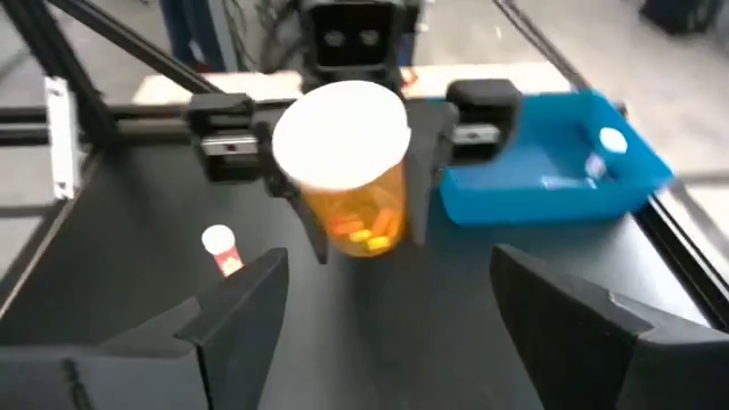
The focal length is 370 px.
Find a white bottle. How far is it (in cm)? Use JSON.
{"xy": [611, 147], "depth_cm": 45.4}
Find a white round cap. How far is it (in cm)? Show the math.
Location: (340, 142)
Endpoints: (280, 167), (403, 105)
Size in pixels = √((403 − 280)² + (167 − 105)²) = 138 px
Real size ≈ 4.6 cm
Depth = focal length × real size / size in pixels = 370 × 4.6 / 138 = 12.3 cm
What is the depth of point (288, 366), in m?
0.332
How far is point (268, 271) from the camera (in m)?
0.088
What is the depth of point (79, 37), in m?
2.577
